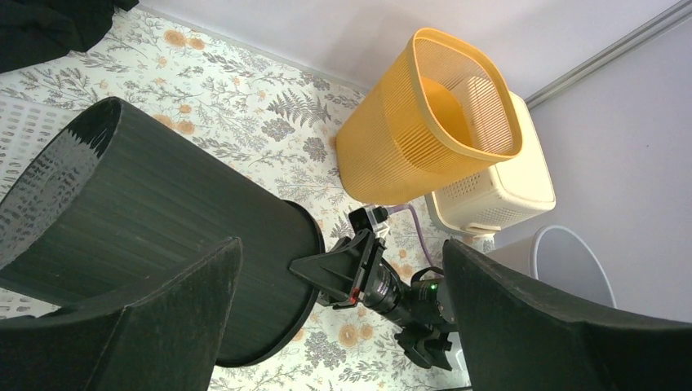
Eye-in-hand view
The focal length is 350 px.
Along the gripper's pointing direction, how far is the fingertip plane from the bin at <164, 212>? 4 in.
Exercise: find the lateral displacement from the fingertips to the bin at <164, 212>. Left: 6 in.
